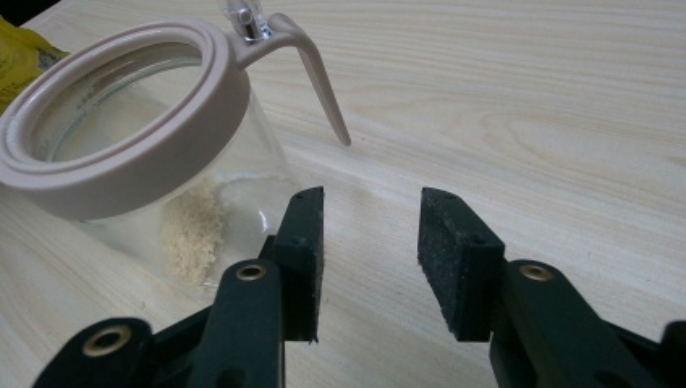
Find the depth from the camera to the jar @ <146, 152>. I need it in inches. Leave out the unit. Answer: 3.5
